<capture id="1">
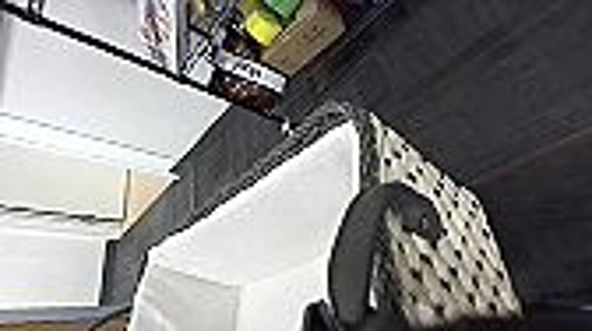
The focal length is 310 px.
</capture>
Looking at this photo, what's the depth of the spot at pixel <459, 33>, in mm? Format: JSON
{"answer_mm": 937}
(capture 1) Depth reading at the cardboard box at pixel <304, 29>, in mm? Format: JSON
{"answer_mm": 987}
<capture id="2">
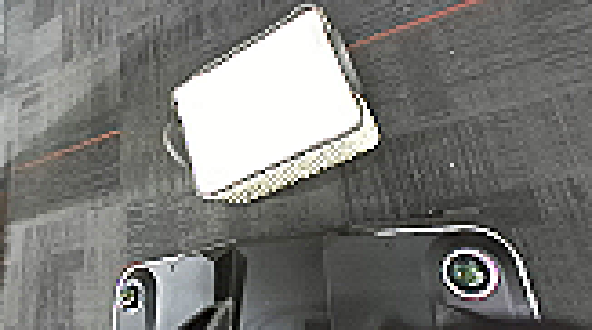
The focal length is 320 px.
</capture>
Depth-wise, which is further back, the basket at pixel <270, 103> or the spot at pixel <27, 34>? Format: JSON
{"answer": "spot at pixel <27, 34>"}
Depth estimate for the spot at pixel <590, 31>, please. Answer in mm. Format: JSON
{"answer_mm": 590}
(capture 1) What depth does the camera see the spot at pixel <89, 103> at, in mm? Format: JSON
{"answer_mm": 1585}
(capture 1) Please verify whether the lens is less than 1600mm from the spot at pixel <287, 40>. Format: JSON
{"answer": true}
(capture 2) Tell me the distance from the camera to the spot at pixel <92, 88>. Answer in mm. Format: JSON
{"answer_mm": 1153}
